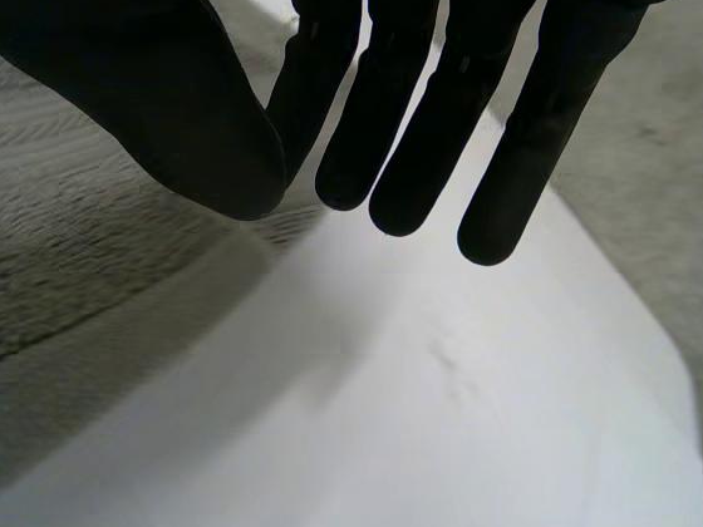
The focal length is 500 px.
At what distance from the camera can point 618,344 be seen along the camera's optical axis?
436mm

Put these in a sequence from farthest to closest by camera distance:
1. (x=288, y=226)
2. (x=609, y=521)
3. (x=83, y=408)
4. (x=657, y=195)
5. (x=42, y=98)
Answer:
(x=657, y=195) → (x=609, y=521) → (x=288, y=226) → (x=42, y=98) → (x=83, y=408)

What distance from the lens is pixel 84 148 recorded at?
180mm

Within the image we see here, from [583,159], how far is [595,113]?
50 millimetres

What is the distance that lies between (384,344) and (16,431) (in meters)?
0.148

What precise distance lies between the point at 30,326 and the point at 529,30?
55.1cm

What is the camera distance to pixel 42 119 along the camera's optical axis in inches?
6.87

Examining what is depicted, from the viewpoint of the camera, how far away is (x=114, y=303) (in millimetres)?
158

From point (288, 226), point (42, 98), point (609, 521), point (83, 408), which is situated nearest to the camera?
point (83, 408)

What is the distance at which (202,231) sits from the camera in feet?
0.646

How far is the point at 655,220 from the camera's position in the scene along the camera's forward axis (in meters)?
0.534

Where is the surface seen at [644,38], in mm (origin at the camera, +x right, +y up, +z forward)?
(286, 220, 482)

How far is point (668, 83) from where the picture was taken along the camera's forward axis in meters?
0.486

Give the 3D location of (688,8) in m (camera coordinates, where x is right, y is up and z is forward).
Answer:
(0.313, 0.237, 0.458)

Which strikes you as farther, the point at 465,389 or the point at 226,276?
the point at 465,389

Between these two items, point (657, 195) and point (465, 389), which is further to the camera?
point (657, 195)

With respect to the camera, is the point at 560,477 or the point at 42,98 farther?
the point at 560,477

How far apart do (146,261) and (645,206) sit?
0.533 metres

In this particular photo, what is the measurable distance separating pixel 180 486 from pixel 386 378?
0.103 metres

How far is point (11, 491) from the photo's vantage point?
0.387 ft

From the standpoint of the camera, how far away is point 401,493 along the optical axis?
0.637ft

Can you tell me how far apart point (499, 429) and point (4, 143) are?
0.813 ft

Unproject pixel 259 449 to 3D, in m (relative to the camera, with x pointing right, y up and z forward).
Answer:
(-0.031, -0.062, 0.165)
